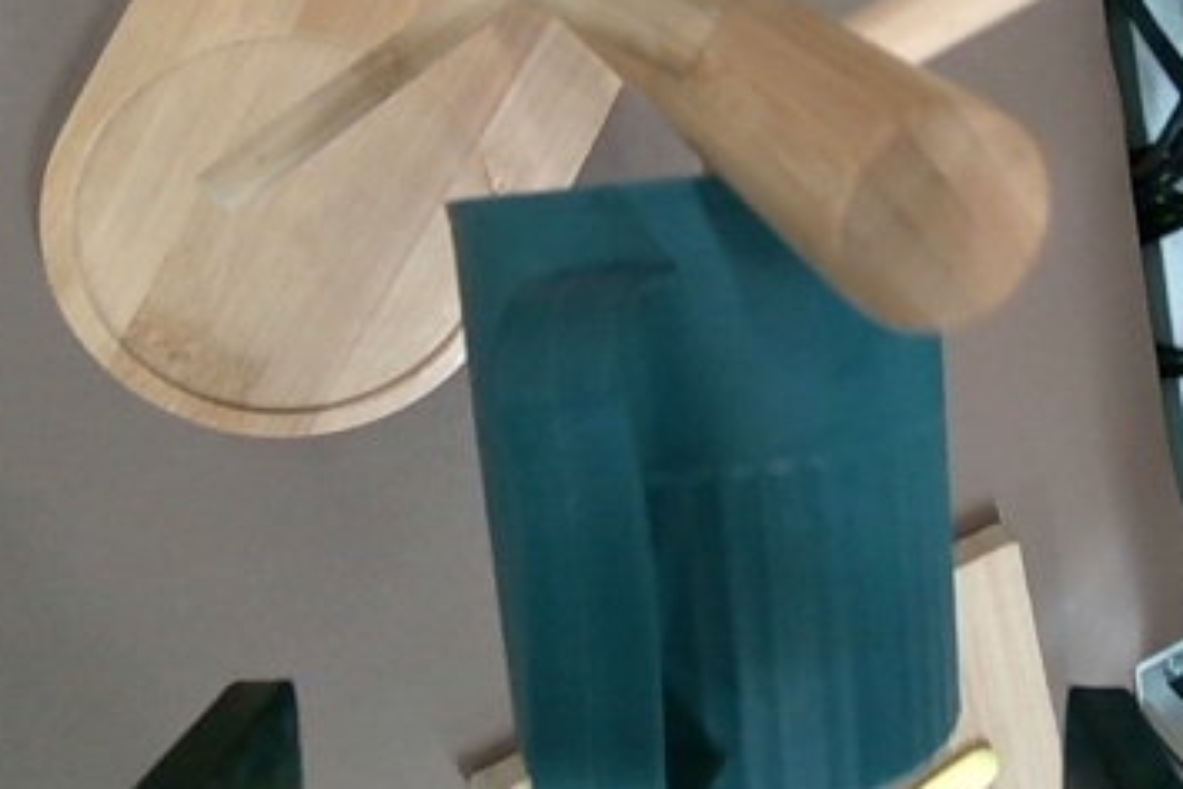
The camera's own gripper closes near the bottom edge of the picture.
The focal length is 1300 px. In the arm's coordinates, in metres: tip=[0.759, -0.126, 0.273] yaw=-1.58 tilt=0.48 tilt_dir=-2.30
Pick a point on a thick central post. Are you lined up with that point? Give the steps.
Thick central post: pixel (820, 108)
Going straight down, the gripper lands at: (649, 695)
Offset right in the picture ≈ 0.019 m
Offset up in the picture ≈ 0.084 m
Picture right, in the arm's axes = (cos(yaw), sin(yaw)) = (cos(-1.58), sin(-1.58)) = (-0.009, -1.000)
Picture up, in the arm's axes = (-sin(yaw), cos(yaw)) = (1.000, -0.009)
Move = offset right · picture right + offset up · picture up = 0.019 · (-0.009, -1.000) + 0.084 · (1.000, -0.009) = (0.084, -0.020) m
New position = tip + move = (0.759, -0.126) + (0.084, -0.020) = (0.843, -0.146) m
Distance to move = √(0.084² + (-0.020)²) = 0.086 m
Lined up (within 0.02 m)? 0.086 ≥ 0.02, so no
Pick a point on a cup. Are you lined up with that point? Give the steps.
Cup: pixel (713, 509)
Going straight down, the gripper lands at: (649, 695)
Offset right in the picture ≈ 0.011 m
Offset up in the picture ≈ 0.026 m
Picture right, in the arm's axes = (cos(yaw), sin(yaw)) = (cos(-1.58), sin(-1.58)) = (-0.009, -1.000)
Picture up, in the arm's axes = (-sin(yaw), cos(yaw)) = (1.000, -0.009)
Move = offset right · picture right + offset up · picture up = 0.011 · (-0.009, -1.000) + 0.026 · (1.000, -0.009) = (0.026, -0.011) m
New position = tip + move = (0.759, -0.126) + (0.026, -0.011) = (0.785, -0.137) m
Distance to move = √(0.026² + (-0.011)²) = 0.028 m
Lined up (within 0.02 m)? 0.028 ≥ 0.02, so no
